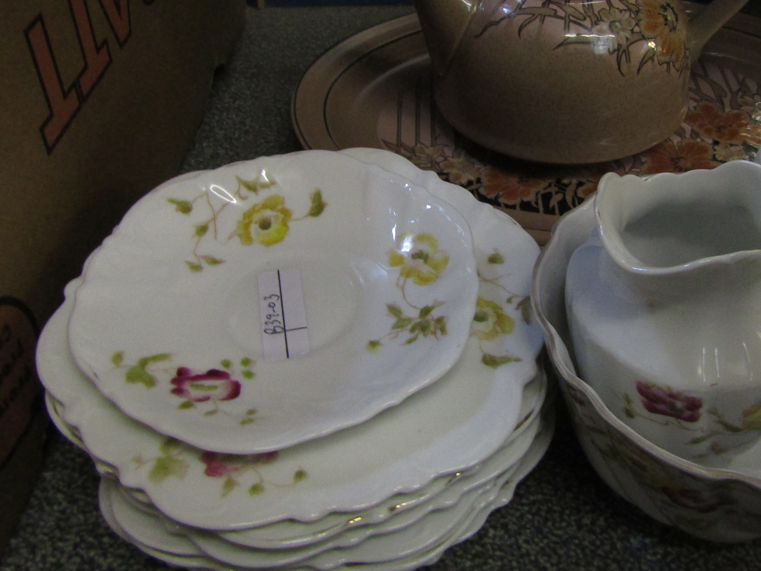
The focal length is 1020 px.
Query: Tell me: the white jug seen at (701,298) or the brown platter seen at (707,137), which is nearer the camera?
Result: the white jug
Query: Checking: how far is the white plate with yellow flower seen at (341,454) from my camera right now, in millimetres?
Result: 387 millimetres
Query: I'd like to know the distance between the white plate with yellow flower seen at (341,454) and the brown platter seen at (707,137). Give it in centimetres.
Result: 32 centimetres
